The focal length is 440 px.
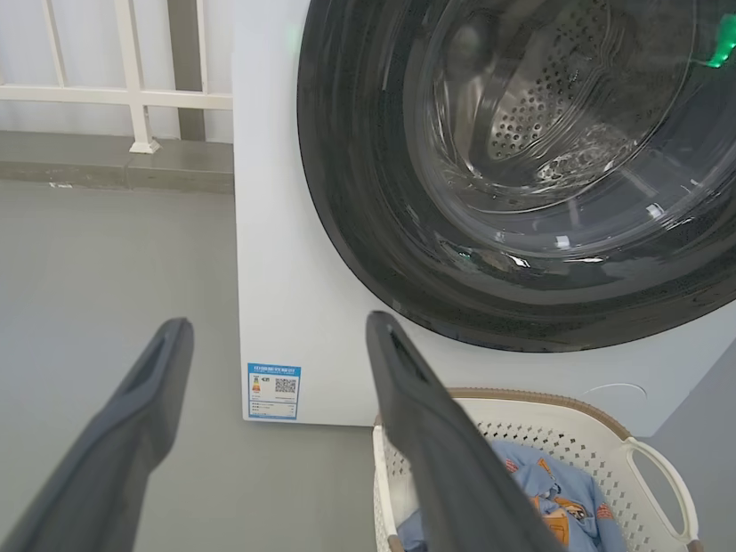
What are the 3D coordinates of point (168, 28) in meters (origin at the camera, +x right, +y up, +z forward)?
(-0.447, 0.564, 0.901)

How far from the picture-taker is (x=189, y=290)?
0.77 meters

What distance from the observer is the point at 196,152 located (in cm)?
102.4

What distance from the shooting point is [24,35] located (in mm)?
844

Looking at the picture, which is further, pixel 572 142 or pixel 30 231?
pixel 30 231

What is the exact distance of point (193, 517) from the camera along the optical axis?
485 millimetres

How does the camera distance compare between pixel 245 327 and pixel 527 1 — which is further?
pixel 245 327

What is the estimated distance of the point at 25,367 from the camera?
58.4 centimetres

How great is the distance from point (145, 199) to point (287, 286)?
74.0 cm

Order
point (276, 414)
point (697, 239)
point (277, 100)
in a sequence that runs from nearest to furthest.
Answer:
point (277, 100) < point (697, 239) < point (276, 414)

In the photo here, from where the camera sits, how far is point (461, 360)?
21.27 inches

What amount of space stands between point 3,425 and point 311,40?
609mm

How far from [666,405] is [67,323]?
2.902 ft

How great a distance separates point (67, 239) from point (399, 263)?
778mm

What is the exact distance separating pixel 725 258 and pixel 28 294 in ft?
3.14

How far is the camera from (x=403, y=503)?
1.707 feet

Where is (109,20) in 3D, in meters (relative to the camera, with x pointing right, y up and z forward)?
(-0.576, 0.575, 0.866)

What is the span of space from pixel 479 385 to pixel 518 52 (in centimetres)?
37.1

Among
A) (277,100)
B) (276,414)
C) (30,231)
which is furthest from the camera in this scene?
(30,231)

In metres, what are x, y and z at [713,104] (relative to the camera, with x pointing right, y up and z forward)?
(0.298, 0.150, 0.416)

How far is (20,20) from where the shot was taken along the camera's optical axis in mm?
823

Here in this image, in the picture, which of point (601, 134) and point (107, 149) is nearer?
point (601, 134)

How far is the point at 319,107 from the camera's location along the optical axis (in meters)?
0.32
